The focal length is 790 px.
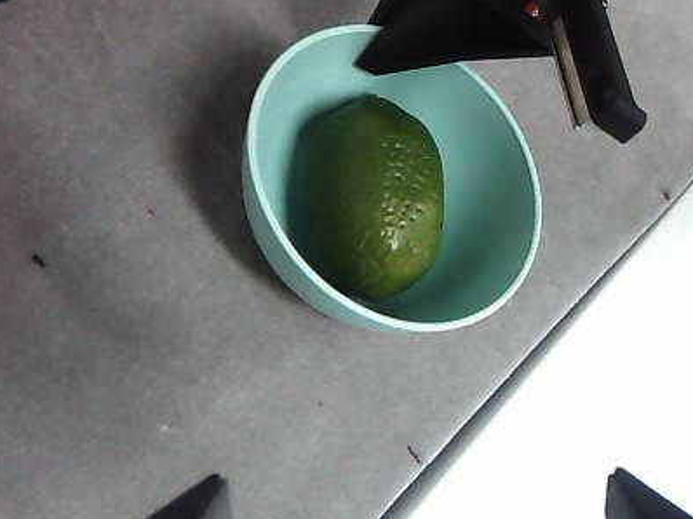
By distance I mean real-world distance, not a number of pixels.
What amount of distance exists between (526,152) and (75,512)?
21.2 centimetres

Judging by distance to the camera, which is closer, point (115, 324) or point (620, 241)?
point (115, 324)

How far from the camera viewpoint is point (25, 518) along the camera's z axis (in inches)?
10.12

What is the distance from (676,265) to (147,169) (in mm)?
277

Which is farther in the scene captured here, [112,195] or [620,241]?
[620,241]

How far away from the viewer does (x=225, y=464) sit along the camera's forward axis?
287mm

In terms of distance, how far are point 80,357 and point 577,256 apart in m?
0.23

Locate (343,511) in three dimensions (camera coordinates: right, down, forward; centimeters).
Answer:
(-0.1, 9.6, 29.9)

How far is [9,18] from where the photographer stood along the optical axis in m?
0.30

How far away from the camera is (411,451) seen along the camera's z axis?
0.32 m

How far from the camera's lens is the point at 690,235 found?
1.402 ft

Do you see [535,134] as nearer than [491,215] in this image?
No

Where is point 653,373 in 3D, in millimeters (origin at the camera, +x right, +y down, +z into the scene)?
(155, 58, 386)

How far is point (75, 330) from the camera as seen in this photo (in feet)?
0.92

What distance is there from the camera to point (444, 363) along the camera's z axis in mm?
337

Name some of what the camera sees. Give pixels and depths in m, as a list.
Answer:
- avocado [375, 197]: 0.280 m
- pale teal bowl [263, 225]: 0.270 m

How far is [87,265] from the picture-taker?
0.947 feet

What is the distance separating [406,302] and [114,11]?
0.524 feet
